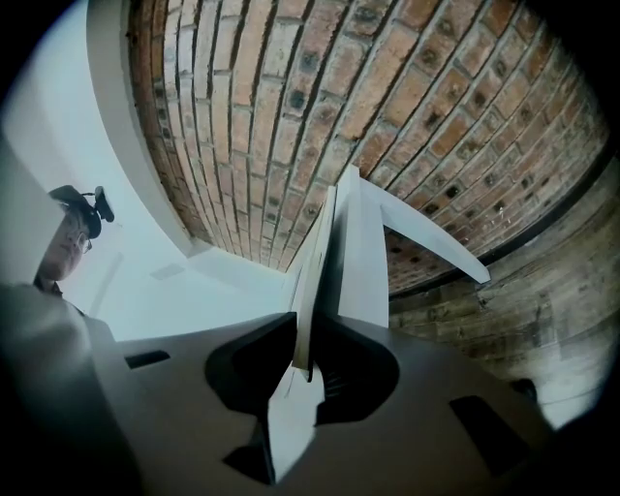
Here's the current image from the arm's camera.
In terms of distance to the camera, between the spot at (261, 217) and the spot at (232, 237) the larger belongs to the spot at (232, 237).
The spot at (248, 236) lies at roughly 67.1 centimetres from the camera.
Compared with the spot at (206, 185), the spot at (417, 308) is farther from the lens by 24.6 centimetres.
